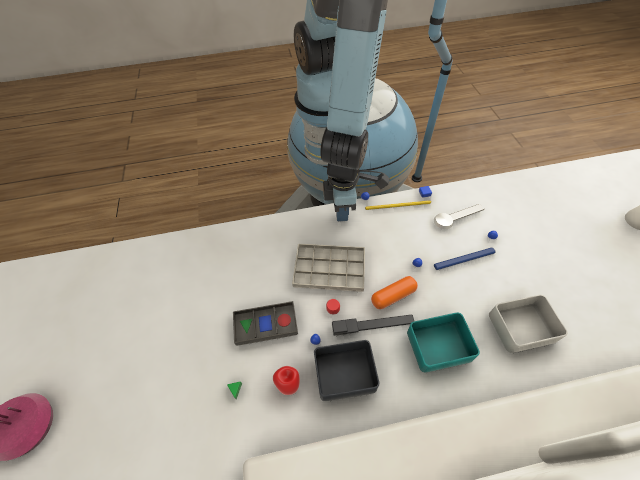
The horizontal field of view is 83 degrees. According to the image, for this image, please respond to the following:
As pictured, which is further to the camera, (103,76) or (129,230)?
(103,76)

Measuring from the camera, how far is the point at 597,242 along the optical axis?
0.857 meters

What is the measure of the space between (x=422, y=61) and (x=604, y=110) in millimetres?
1273

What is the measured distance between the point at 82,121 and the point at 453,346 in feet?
9.128

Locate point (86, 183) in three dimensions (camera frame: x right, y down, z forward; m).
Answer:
(-1.381, -0.334, 2.125)

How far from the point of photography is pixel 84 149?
2302 mm

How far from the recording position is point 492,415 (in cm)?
60.6

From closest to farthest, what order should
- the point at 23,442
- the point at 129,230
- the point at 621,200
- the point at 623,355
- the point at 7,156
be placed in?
the point at 23,442, the point at 623,355, the point at 621,200, the point at 129,230, the point at 7,156

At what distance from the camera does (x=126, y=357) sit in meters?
0.733

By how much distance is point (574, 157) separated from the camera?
212.6 centimetres

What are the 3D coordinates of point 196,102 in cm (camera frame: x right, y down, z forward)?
(-88.0, -98.0, 255.9)

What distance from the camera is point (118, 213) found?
1.983m

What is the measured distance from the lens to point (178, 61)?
9.474ft

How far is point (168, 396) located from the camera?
68.7 centimetres

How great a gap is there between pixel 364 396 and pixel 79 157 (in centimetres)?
239.1

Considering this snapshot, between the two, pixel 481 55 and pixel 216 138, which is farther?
pixel 481 55

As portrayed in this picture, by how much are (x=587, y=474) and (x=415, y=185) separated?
183.8 centimetres

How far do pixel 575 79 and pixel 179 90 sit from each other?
9.430ft

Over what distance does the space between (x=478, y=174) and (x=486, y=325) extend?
5.059 feet

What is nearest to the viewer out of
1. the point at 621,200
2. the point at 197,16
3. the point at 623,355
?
the point at 623,355

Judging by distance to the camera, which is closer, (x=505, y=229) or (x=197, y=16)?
(x=505, y=229)

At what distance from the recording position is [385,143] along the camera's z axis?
126.1 centimetres

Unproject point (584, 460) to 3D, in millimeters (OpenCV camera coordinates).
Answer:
(283, 236, 384)
